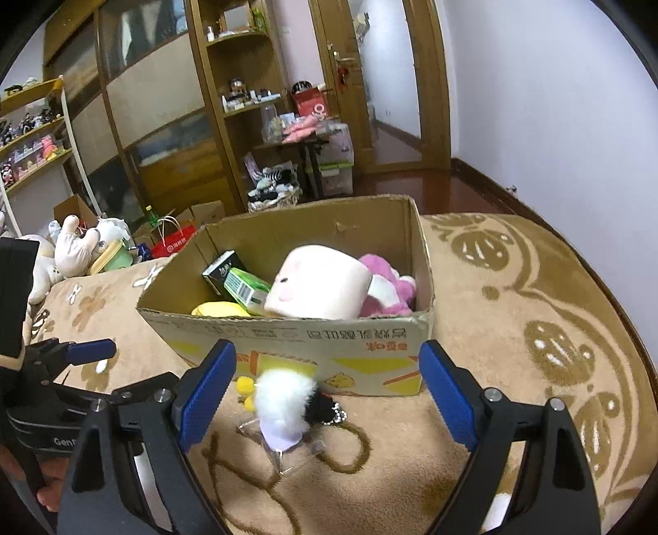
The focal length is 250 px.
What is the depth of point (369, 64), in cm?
135.8
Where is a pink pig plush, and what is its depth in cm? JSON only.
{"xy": [391, 292], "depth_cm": 21.0}
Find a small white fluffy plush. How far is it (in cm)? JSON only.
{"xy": [282, 396], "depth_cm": 16.4}
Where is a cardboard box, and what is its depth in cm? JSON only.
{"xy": [364, 355], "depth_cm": 15.1}
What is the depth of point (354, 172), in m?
1.870
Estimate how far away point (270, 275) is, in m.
0.315
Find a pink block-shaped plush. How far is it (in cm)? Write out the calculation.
Pixel: (318, 281)
Edges: (278, 274), (364, 299)
Apparent span = sqrt((364 - 278)^2 + (299 - 274)^2) = 90 px
Physical span: about 6.0 cm
Depth = focal length * physical span / apparent span = 250 * 6.0 / 90 = 16.7 cm
